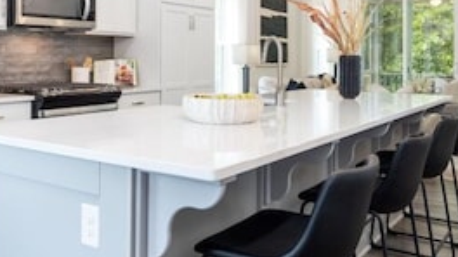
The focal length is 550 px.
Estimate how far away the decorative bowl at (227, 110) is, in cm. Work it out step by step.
Opposite edges: (181, 108), (263, 108)
Real size ≈ 31.8 cm
Size in the image = 263 − 181 = 82 px
Distance = focal length × real size / size in the image = 550 × 31.8 / 82 = 213.3 cm
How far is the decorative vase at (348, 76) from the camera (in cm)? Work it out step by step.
Opposite edges: (349, 54), (349, 99)
Real size ≈ 28.2 cm
Size in the image = 99 − 54 = 45 px
Distance = focal length × real size / size in the image = 550 × 28.2 / 45 = 344.7 cm
